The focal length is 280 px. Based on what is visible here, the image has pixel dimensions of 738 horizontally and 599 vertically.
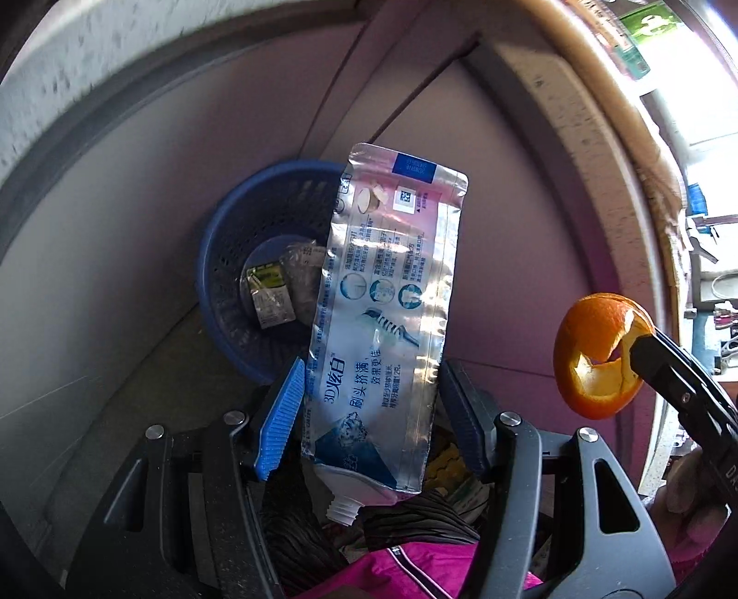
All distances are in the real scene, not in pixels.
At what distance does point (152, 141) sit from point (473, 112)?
206 mm

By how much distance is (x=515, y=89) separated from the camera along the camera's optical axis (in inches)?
5.37

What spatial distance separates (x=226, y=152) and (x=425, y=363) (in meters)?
0.16

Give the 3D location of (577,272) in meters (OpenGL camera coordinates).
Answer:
(0.174, 0.017, -0.194)

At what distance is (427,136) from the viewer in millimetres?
223

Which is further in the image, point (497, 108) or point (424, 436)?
point (497, 108)

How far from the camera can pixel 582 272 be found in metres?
0.19

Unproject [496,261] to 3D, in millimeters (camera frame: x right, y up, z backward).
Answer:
(127, 30, -268)

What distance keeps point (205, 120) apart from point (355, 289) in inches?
4.06

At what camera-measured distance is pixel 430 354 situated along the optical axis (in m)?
0.10

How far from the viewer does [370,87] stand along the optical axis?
0.652 feet

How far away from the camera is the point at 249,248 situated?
0.31 m

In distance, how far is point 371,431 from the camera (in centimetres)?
9.9

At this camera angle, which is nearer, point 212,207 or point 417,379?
point 417,379

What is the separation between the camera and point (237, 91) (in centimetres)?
9.4

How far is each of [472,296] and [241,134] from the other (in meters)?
0.30

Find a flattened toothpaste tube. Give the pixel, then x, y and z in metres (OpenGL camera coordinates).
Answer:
(385,317), at (0.005, -0.010, -0.106)

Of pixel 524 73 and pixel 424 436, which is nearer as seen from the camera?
pixel 424 436
